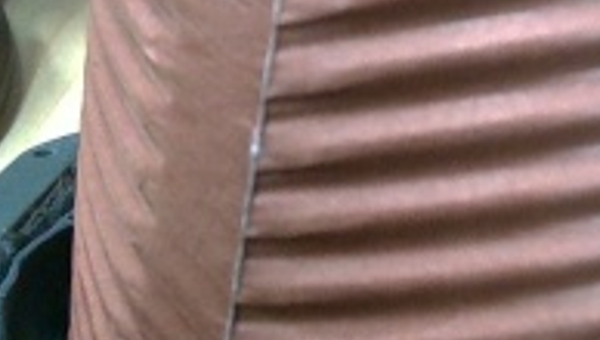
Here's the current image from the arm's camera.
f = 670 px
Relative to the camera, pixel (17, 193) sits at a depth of 3.2 inches.
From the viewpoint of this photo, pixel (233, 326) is 2.0 inches away.
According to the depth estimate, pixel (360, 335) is 2.0 inches from the camera.
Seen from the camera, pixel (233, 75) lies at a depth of 1.8 inches.
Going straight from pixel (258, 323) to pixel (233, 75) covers 0.7 inches.
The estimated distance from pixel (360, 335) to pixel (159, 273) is 0.7 inches.
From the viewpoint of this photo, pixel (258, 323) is 2.0 inches away.
